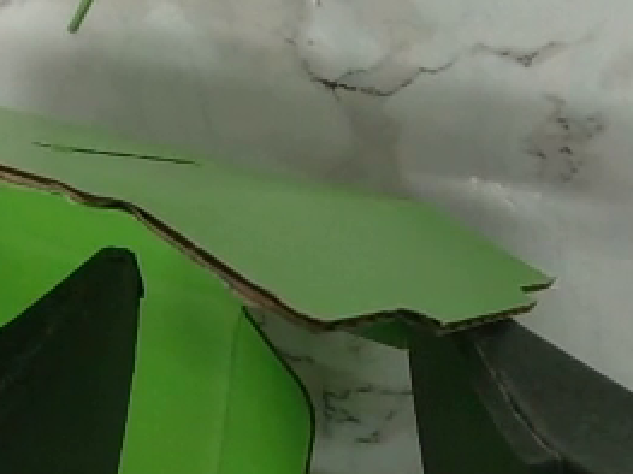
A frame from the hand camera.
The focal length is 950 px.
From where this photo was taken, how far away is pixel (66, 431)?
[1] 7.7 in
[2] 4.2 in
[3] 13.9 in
2
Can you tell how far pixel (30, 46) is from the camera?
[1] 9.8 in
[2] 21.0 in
1
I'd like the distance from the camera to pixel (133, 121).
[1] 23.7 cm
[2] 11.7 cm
1
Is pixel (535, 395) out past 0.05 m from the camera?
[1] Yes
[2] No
1
